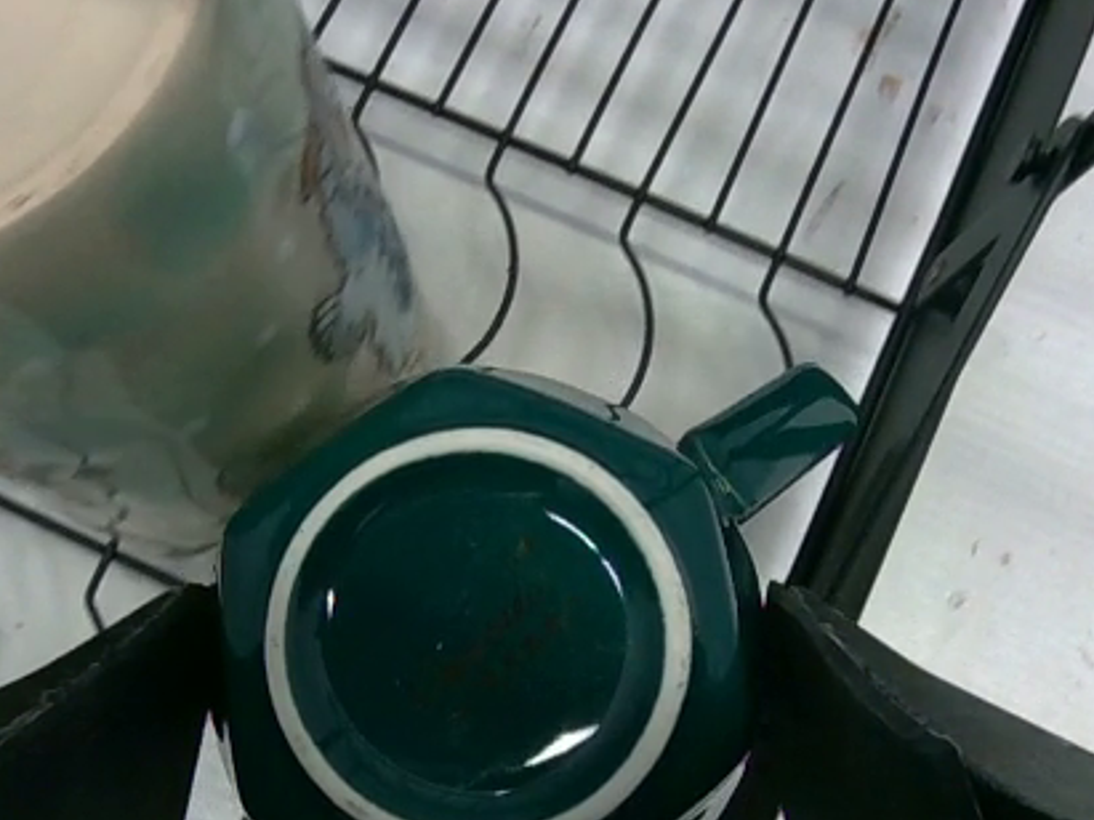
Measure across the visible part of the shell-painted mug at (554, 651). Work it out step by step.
Physical span ≈ 6.3 cm
Edges: (227, 654), (751, 650)
Apparent span = √((751 - 227)² + (654 - 650)²) = 524 px
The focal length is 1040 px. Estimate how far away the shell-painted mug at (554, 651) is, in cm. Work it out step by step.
Distance from the camera = focal length × physical span / apparent span = 1040 × 6.3 / 524 = 12.5 cm
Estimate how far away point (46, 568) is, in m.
0.247
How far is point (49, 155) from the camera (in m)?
0.093
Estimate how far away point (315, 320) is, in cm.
14.5
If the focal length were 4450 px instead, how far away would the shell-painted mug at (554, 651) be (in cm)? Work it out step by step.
Distance from the camera = focal length × physical span / apparent span = 4450 × 6.3 / 524 = 53.5 cm
